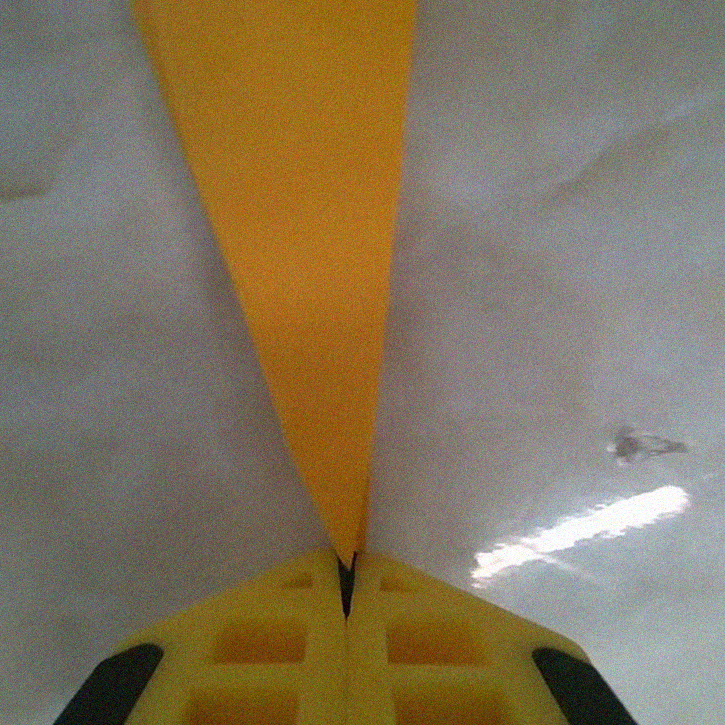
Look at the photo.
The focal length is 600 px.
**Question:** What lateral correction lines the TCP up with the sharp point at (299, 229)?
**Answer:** 0.8 cm to the left

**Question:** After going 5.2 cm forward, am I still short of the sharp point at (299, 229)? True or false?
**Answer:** false

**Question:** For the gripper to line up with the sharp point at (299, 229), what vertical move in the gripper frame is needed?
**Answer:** 5.1 cm up

